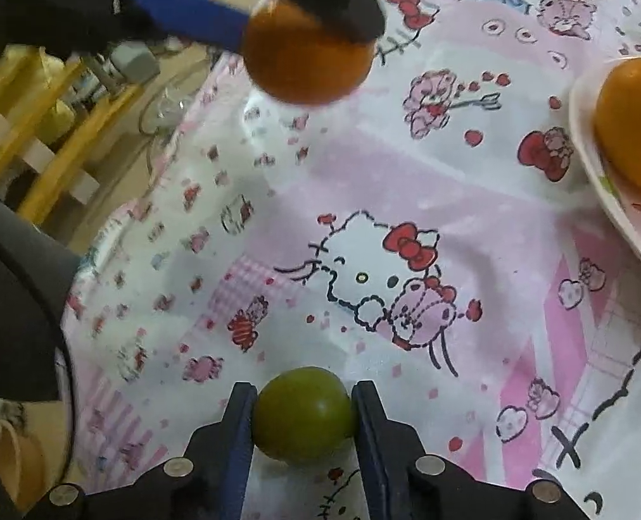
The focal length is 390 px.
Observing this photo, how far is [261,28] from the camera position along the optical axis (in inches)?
4.05

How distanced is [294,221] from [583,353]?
5.16 inches

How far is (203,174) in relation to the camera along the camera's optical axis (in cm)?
19.8

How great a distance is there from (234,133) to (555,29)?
22.2 centimetres

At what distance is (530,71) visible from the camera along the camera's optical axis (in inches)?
7.13

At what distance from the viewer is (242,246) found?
17.0cm

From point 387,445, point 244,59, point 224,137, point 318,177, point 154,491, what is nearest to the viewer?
point 154,491

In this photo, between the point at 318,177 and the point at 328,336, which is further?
the point at 318,177

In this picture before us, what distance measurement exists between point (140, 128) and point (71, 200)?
0.384m

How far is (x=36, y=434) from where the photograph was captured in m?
0.795

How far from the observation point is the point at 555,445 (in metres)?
0.108

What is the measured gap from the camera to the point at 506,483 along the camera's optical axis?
0.343ft

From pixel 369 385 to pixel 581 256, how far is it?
104mm

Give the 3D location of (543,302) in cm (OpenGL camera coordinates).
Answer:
(8.6, -1.5, -13.3)

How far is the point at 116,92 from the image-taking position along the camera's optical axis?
1.199m

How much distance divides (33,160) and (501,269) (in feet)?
5.116

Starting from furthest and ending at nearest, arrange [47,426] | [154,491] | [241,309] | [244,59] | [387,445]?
[47,426] → [241,309] → [244,59] → [387,445] → [154,491]

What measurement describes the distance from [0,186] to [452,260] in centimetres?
209.8

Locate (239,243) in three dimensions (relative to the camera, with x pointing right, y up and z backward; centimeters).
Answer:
(-3.6, 0.8, -17.1)

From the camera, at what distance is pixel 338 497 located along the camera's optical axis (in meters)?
0.113

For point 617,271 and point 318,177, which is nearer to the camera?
point 617,271

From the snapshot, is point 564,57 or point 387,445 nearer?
point 387,445

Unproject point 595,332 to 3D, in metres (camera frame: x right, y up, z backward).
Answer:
(0.106, -0.025, -0.121)
